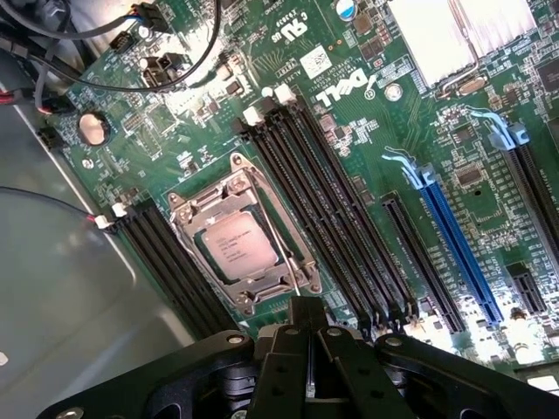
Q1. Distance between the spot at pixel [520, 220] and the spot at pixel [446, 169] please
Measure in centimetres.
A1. About 4.6 cm

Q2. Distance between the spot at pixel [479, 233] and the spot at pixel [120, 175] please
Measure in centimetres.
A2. About 22.9 cm

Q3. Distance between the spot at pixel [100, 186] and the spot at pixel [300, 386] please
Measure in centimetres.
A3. About 22.6 cm

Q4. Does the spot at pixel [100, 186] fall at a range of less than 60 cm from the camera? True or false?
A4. True

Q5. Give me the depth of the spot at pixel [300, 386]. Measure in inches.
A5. About 3.1 in

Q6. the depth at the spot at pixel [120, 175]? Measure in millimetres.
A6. About 240 mm

